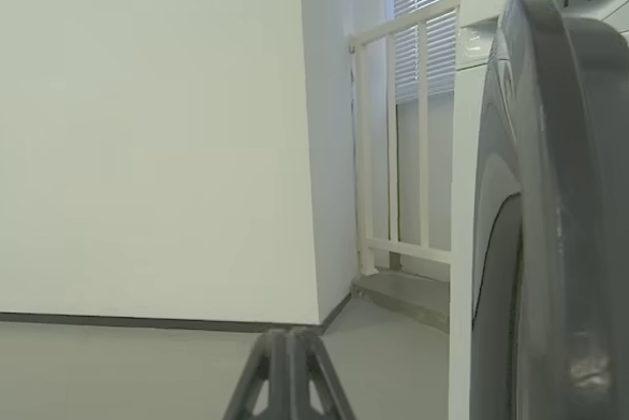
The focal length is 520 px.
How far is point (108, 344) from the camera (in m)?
1.742
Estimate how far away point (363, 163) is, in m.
1.748
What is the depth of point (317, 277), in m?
1.638
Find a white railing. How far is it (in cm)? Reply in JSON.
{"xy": [417, 19], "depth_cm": 141.8}
